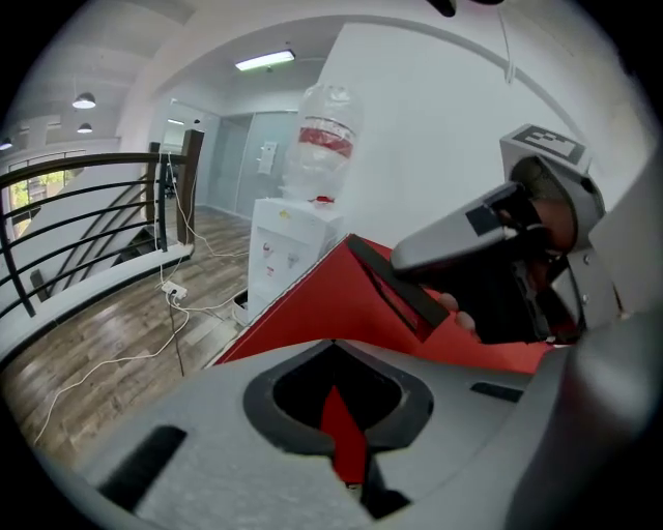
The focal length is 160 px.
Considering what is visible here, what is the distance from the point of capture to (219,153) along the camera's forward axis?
2939mm

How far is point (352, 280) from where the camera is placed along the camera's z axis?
359 millimetres

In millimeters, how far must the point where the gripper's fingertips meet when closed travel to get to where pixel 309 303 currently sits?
141

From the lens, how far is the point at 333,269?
0.376m

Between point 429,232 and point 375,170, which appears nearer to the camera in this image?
point 429,232

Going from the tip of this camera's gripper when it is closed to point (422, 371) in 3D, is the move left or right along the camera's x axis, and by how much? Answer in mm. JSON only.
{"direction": "right", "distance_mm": 36}

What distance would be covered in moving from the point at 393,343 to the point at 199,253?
2147mm

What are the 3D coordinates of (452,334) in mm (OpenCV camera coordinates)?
(251, 148, 265)

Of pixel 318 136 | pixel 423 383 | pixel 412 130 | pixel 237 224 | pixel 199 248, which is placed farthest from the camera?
pixel 237 224

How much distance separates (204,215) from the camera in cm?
268.8

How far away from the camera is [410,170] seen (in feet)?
2.054

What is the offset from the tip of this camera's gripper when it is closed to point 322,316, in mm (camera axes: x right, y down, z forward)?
(-23, 24, 118)

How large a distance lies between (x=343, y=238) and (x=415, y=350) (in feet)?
1.743

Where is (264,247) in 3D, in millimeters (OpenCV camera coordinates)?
(-263, -65, 576)

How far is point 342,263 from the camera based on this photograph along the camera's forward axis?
424 mm

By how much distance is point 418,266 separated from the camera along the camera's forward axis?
0.092 m

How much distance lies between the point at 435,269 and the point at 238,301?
1.074 m

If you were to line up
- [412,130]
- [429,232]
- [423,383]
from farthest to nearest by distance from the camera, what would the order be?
[412,130]
[429,232]
[423,383]

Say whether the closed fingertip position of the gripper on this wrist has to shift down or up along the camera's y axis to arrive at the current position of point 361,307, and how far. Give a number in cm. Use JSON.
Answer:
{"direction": "down", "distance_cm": 2.5}

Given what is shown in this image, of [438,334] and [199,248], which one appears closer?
[438,334]

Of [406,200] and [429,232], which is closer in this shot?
[429,232]

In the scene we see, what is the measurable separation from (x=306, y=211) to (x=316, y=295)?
0.324 m

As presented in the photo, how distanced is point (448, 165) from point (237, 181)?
3995mm

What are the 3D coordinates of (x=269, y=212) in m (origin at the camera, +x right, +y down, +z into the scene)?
(-0.224, -0.186, 0.522)

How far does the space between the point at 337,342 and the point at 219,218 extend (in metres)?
3.669

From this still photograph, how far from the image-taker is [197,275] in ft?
3.980

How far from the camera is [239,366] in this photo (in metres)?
0.066
